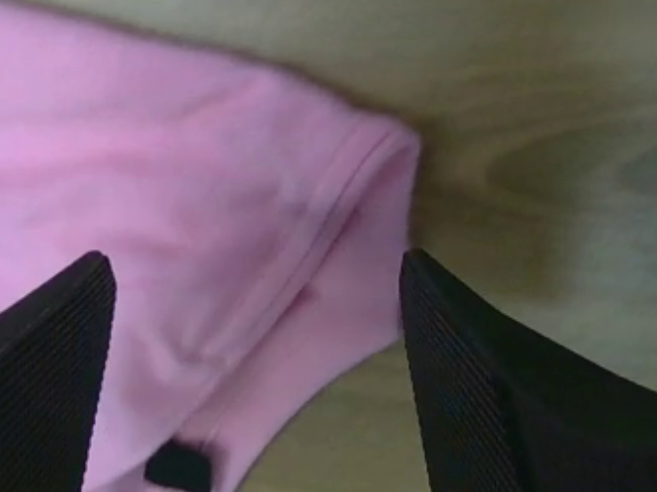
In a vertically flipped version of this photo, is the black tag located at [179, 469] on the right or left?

left

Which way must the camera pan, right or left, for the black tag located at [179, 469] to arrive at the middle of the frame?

left

